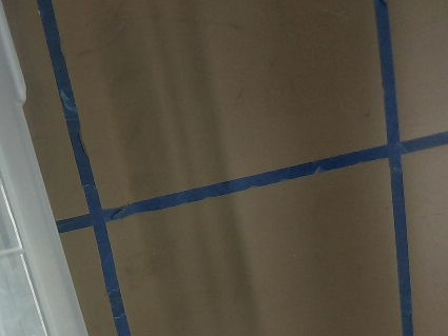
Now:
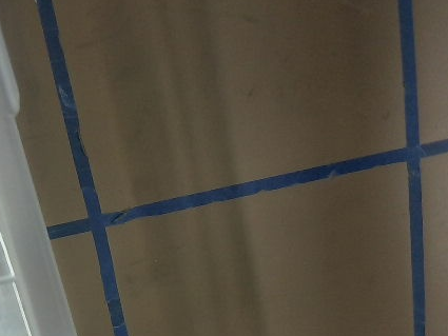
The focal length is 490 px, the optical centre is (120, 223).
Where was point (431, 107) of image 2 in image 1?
[410, 107]
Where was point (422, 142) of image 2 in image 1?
[402, 140]
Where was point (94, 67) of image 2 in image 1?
[93, 73]
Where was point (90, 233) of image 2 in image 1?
[91, 228]
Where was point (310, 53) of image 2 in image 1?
[294, 57]
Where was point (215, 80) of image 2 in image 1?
[206, 84]
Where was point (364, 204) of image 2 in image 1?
[349, 199]
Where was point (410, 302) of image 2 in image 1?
[397, 292]
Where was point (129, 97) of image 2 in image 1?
[126, 100]
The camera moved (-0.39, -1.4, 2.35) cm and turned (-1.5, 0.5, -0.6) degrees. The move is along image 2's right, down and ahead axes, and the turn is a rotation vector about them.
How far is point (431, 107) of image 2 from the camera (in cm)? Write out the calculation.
In image 1: (410, 107)
Lens distortion: small
Corrected for the turn = (410, 107) rotated by (1.5, -0.5, 0.6) degrees = (407, 97)
Shift in x = 407 - 431 = -24 px
Pixels from centre = 407 - 120 = 287 px
Depth = (focal length * move right - pixels from centre * move ahead) / shift = (490 * (-0.39) - 287 * 2.35) / (-24) = (-191.1 - 674.45) / (-24) = -865.55 / (-24) = 36.1 cm
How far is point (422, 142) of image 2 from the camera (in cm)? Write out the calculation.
In image 1: (402, 140)
Lens distortion: small
Corrected for the turn = (402, 140) rotated by (1.5, -0.5, 0.6) degrees = (399, 130)
Shift in x = 399 - 422 = -23 px
Pixels from centre = 399 - 120 = 279 px
Depth = (focal length * move right - pixels from centre * move ahead) / shift = (490 * (-0.39) - 279 * 2.35) / (-23) = (-191.1 - 655.65) / (-23) = -846.75 / (-23) = 36.8 cm
